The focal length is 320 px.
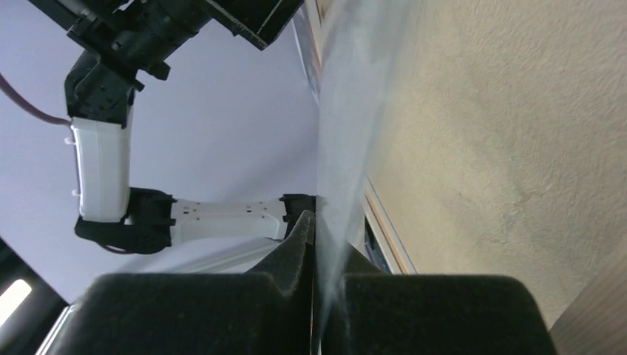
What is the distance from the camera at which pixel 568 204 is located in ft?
0.298

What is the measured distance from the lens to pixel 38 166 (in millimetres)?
786

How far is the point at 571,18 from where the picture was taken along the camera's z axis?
0.234 ft

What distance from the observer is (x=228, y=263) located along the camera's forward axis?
1023mm

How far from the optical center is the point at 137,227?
1.599 ft

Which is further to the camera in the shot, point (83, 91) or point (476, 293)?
point (83, 91)

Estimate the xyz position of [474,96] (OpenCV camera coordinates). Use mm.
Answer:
(58, -32, 119)

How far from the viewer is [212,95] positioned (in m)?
0.765

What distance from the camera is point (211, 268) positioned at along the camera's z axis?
1.029m

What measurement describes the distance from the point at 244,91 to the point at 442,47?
0.703m

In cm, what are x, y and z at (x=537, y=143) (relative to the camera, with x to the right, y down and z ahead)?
(6.5, -1.2, 9.5)

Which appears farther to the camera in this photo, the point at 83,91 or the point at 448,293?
the point at 83,91

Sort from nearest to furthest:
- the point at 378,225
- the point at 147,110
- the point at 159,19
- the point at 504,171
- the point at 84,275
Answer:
1. the point at 504,171
2. the point at 159,19
3. the point at 378,225
4. the point at 147,110
5. the point at 84,275

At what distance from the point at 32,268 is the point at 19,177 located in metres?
0.297

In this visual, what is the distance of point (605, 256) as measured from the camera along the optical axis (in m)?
0.084

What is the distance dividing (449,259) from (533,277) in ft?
0.293

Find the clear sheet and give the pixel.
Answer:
[347, 148]

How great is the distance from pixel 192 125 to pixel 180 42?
0.483 m
